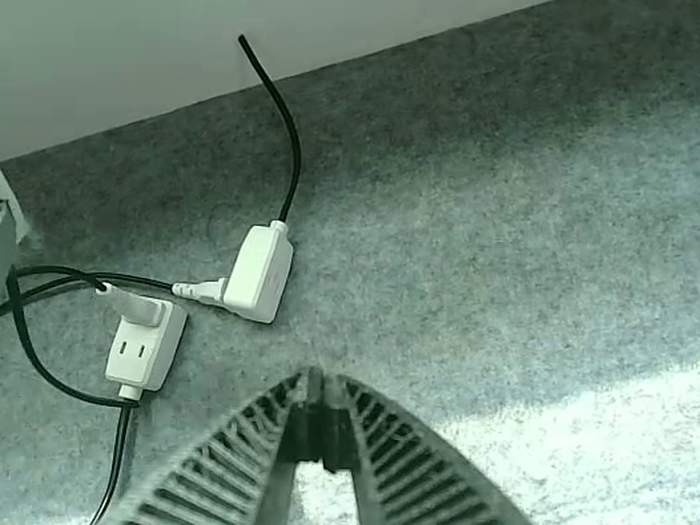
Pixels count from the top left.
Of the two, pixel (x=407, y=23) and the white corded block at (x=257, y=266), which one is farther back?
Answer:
pixel (x=407, y=23)
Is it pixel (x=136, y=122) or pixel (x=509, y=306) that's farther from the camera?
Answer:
pixel (x=136, y=122)
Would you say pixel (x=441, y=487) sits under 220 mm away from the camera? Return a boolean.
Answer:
True
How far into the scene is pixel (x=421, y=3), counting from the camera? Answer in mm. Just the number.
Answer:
380
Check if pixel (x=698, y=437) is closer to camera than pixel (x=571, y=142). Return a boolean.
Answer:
True
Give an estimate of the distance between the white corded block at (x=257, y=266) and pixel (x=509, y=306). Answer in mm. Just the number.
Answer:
139
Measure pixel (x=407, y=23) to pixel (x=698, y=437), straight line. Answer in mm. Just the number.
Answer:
293
